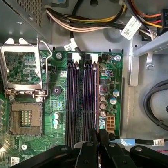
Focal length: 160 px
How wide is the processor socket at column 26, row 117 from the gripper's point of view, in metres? approx. 0.041 m
